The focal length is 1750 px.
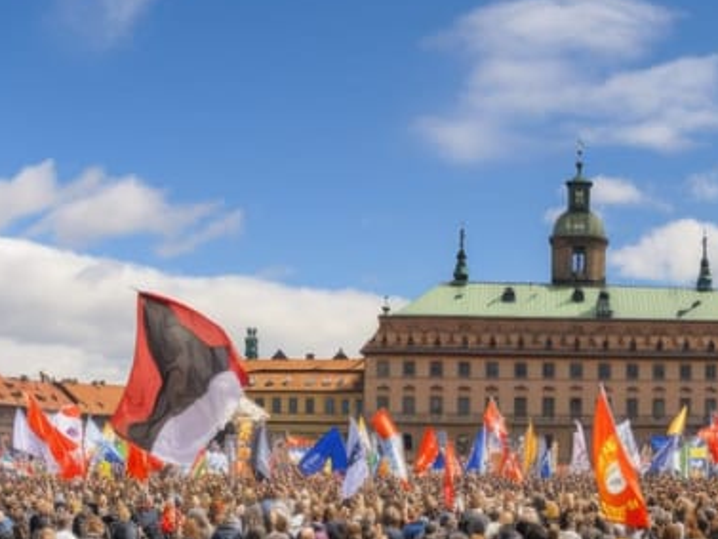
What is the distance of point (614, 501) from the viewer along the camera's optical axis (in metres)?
20.4

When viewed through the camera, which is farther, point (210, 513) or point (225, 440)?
point (225, 440)

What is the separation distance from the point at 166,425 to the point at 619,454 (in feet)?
18.0

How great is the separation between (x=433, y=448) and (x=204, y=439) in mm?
29637

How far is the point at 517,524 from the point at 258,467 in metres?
17.9

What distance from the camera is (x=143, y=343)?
18303mm

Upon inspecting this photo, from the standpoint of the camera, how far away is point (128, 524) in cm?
2060

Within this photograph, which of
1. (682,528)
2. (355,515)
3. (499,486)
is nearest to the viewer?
(682,528)

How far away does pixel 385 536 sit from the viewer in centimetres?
1960

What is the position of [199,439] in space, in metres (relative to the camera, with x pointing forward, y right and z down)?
(18.14, -1.62, 1.74)

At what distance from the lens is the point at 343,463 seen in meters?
41.3

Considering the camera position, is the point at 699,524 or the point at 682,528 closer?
the point at 682,528

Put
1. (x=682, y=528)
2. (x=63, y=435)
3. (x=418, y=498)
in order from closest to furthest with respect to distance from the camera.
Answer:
(x=682, y=528), (x=418, y=498), (x=63, y=435)

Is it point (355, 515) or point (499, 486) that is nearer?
point (355, 515)

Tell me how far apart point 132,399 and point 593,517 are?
20.9ft

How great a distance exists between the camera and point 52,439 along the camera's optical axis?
36220 millimetres

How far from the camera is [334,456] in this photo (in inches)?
1618

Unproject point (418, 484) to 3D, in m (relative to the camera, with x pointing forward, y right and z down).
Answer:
(44.63, 1.51, 5.49)

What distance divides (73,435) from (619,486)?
24188 mm

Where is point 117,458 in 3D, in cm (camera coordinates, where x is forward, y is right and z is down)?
(5272, -710, 558)

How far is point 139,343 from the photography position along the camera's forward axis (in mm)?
18275

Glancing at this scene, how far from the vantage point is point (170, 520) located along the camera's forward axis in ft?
73.6

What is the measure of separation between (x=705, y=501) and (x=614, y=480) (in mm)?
8772
